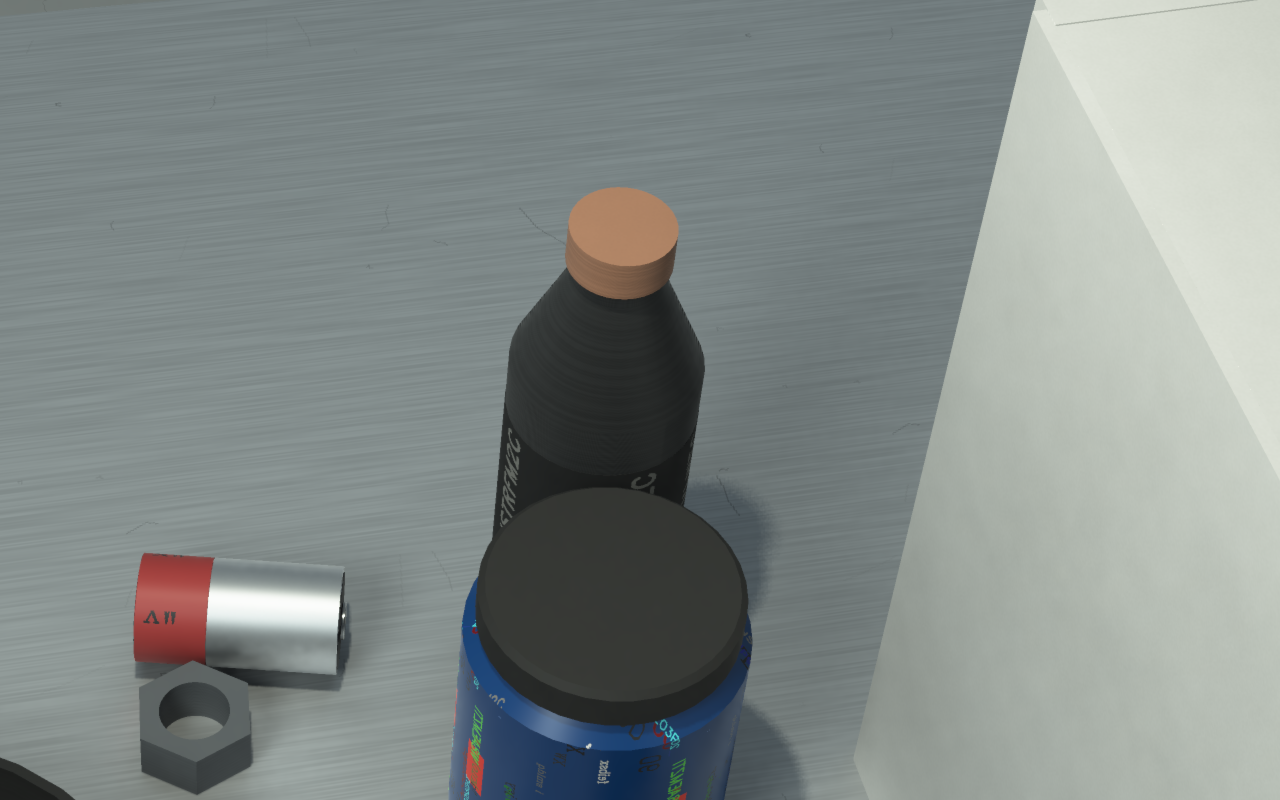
What distance separates the surface at 973,594 from the camera in inches? Use a full sentence.
Measured from the camera, the surface at 973,594 is 34.0 in away.
depth from camera for the battery at 239,613
Give it in inches. Use a full sentence.
The distance between the lens and the battery at 239,613 is 38.1 in.
Depth-wise, which is further back, the surface at 497,633 or the surface at 483,459? Use a full sentence.
When the surface at 497,633 and the surface at 483,459 are compared by camera distance, the farther is the surface at 483,459.
